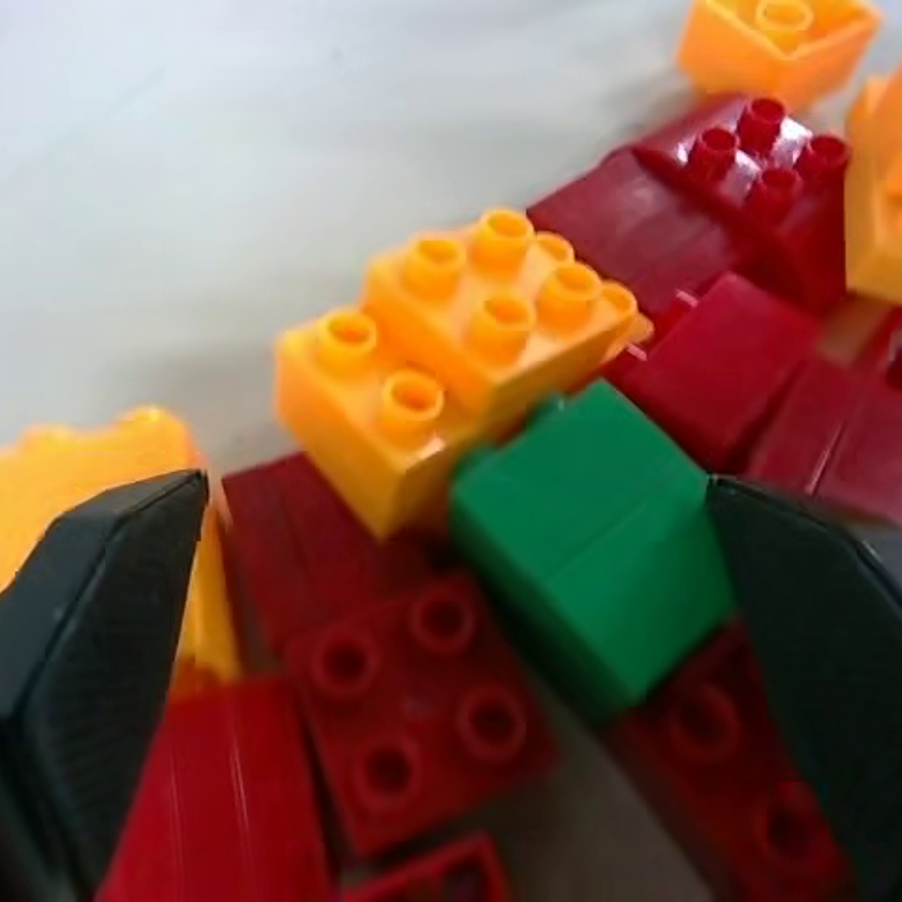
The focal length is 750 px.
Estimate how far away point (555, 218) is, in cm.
15.1
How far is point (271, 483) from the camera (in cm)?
12.1
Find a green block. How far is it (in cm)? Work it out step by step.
Position in the image: (594, 538)
Edges: (518, 435), (691, 651)
Size in the image = sqrt((691 - 518)^2 + (651 - 435)^2) = 277 px
True size: about 3.8 cm
Depth = focal length * true size / size in the image = 750 * 3.8 / 277 = 10.3 cm
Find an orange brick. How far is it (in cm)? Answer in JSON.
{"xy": [455, 348], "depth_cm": 11.1}
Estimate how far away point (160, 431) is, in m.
0.12
